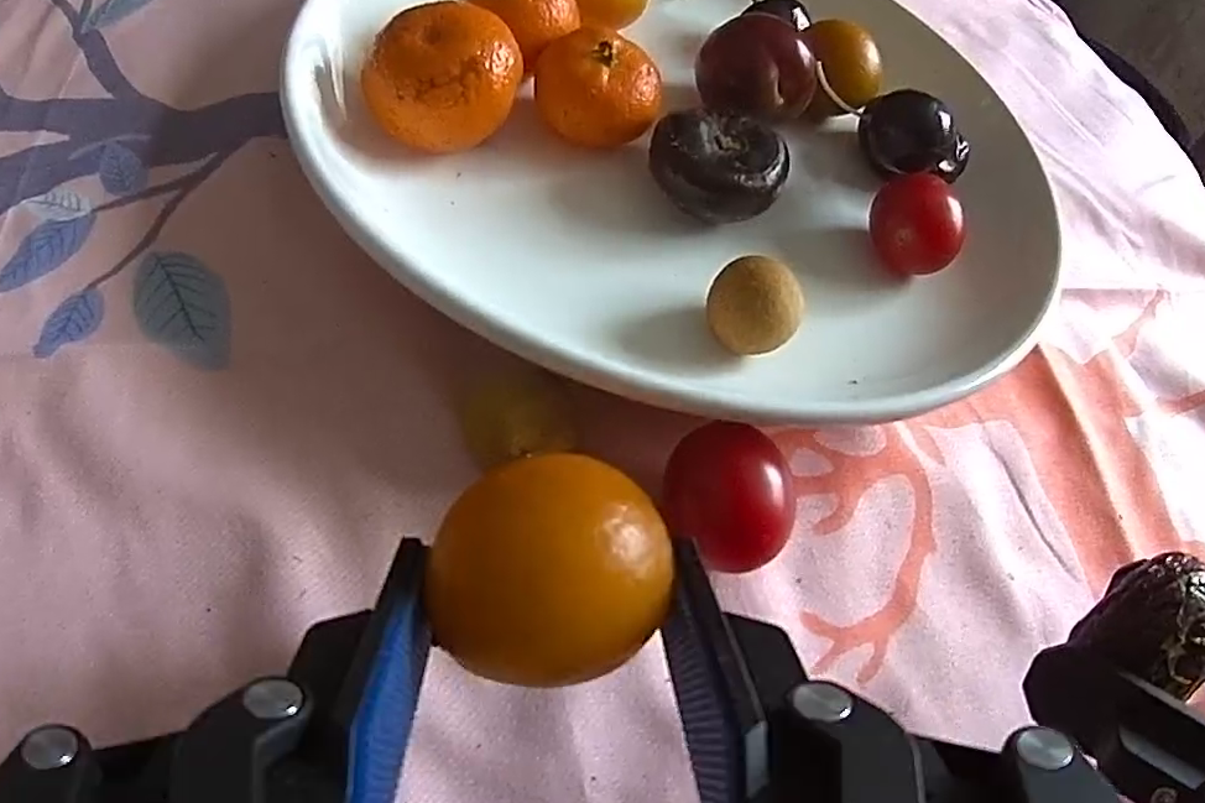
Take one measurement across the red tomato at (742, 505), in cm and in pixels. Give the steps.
Physical size ≈ 3.1 cm
Edges: (676, 444), (786, 545)
Size in pixels = sqrt((786 - 676)^2 + (545 - 444)^2) = 149 px
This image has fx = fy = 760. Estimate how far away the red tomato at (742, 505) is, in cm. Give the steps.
Distance from the camera = focal length * physical size / size in pixels = 760 * 3.1 / 149 = 15.8 cm
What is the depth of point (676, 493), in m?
0.15
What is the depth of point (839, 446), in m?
0.18
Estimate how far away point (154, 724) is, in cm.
12.4
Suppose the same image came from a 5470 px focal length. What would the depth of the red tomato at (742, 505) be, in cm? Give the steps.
Distance from the camera = focal length * physical size / size in pixels = 5470 * 3.1 / 149 = 113.8 cm
